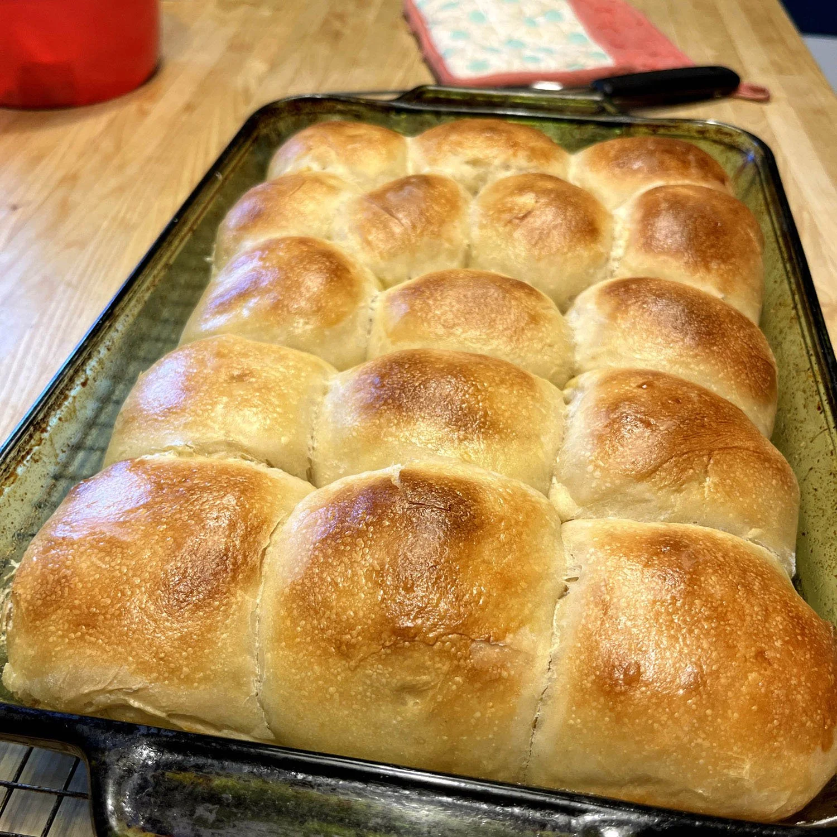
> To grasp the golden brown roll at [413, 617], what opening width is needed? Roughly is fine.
About 0.09 metres across.
